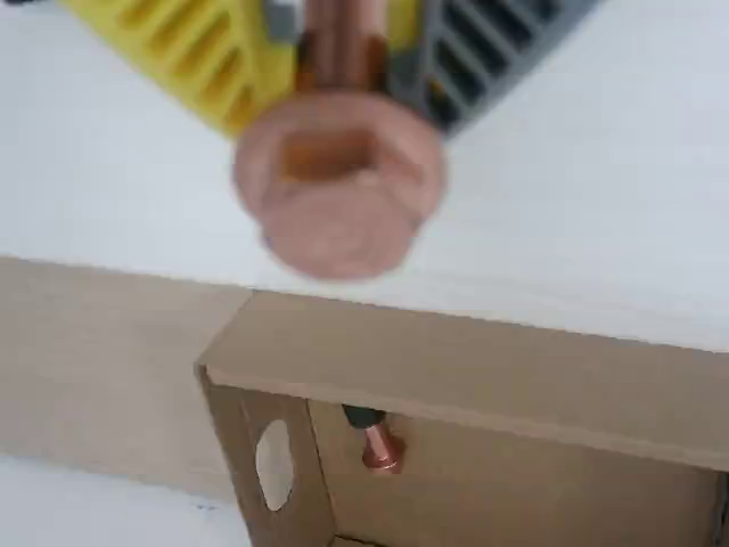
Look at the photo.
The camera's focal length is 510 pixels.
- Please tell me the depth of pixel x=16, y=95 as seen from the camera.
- approximately 20.1 centimetres
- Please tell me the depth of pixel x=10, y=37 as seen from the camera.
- approximately 18.8 centimetres
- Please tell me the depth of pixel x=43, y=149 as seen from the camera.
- approximately 21.2 centimetres
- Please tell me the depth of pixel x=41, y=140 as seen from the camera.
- approximately 21.0 centimetres
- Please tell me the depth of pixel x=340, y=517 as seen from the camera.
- approximately 29.4 centimetres
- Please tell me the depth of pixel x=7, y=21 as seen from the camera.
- approximately 18.5 centimetres
